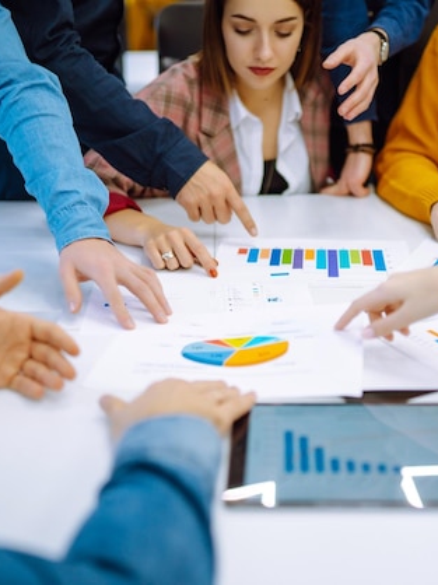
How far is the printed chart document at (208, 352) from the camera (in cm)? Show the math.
Edges: (87, 375), (363, 361)
Actual size: about 33.7 cm
Size in pixels = sqrt((363 - 87)^2 + (375 - 361)^2) = 276 px
Focal length: about 710 px
Distance = focal length * actual size / size in pixels = 710 * 33.7 / 276 = 86.7 cm
